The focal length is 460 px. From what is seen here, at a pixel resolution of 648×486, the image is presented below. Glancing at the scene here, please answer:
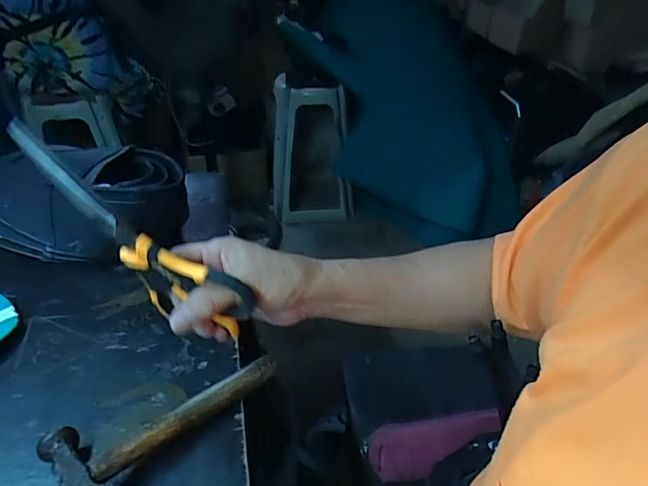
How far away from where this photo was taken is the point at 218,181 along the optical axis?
0.750 m

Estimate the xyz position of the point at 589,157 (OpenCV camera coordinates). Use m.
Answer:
(0.665, -0.213, 1.139)

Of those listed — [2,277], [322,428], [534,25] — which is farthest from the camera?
[534,25]

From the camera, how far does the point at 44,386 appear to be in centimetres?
41.8

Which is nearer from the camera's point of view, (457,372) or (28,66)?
(457,372)

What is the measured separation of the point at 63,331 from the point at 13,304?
7.2cm

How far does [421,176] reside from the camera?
1.844 m

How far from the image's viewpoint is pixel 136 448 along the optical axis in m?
0.344

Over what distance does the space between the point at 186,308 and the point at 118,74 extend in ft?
5.246

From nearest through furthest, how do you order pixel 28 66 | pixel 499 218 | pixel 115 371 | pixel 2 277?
pixel 115 371
pixel 2 277
pixel 28 66
pixel 499 218

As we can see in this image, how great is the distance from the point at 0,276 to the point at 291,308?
384mm

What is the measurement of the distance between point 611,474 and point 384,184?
1.649m

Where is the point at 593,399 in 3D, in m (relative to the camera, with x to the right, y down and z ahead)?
(0.120, 0.069, 0.202)

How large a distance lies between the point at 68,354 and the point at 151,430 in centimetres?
15.2

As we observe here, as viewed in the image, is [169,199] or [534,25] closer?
[169,199]

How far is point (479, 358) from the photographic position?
0.680 metres

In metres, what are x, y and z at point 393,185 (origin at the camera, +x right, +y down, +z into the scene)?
(0.277, -0.229, 1.820)

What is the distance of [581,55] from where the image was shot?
1.087m

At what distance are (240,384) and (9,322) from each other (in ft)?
0.853

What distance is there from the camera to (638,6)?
1.028m

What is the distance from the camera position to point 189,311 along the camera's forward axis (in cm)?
32.4

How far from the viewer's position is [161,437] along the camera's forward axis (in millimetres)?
355

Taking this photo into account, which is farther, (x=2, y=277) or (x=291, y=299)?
(x=2, y=277)
